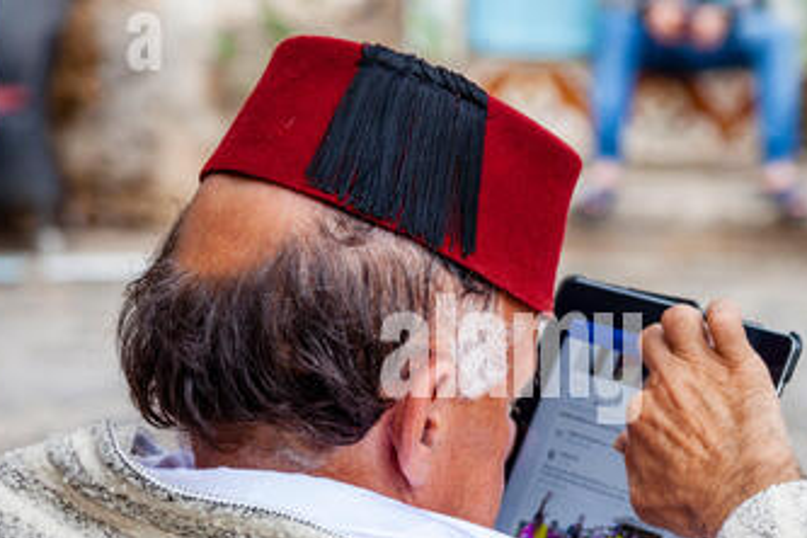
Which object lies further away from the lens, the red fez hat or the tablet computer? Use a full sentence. Seen from the camera, of the red fez hat and the tablet computer the further one is the tablet computer.
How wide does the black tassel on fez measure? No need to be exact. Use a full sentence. Side to side, the width of the black tassel on fez is about 88 mm.
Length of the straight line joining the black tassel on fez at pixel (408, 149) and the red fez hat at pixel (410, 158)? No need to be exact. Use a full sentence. The black tassel on fez at pixel (408, 149) and the red fez hat at pixel (410, 158) are 5 mm apart.
